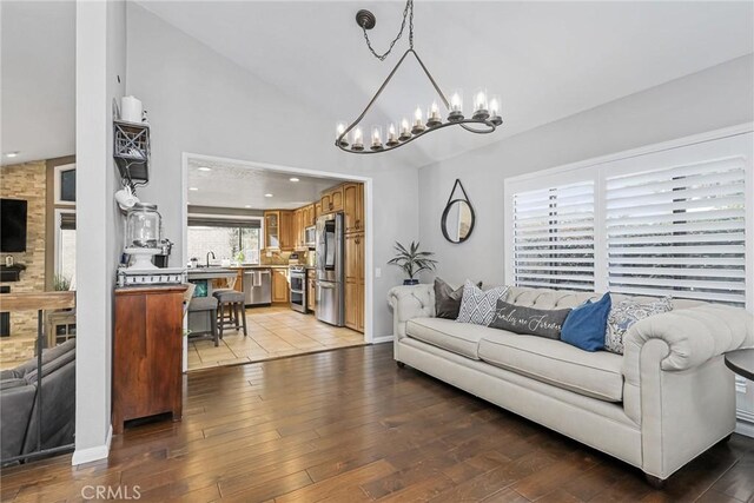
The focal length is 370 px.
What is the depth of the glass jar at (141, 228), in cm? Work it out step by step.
Edges: (144, 203), (144, 247)
True size ≈ 34.2 cm
Size in the image = 247 − 203 = 44 px
Depth = focal length × true size ÷ size in the image = 370 × 34.2 ÷ 44 = 287.6 cm
